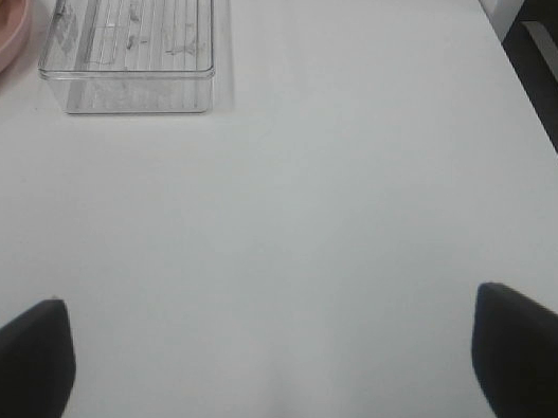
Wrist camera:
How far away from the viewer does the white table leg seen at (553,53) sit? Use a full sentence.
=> The white table leg seen at (553,53) appears at a camera distance of 1.622 meters.
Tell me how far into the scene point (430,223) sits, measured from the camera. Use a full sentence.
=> From where the picture was taken, point (430,223) is about 0.396 meters away.
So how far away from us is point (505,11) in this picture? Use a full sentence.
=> In camera coordinates, point (505,11) has a depth of 0.528 meters.
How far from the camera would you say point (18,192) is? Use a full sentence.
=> The depth of point (18,192) is 0.385 meters.
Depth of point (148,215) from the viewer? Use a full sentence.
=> Point (148,215) is at a depth of 0.382 meters.
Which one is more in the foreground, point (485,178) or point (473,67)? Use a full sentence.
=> In the depth comparison of point (485,178) and point (473,67), the closer one is point (485,178).
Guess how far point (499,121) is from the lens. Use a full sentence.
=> From where the picture was taken, point (499,121) is about 0.460 meters away.
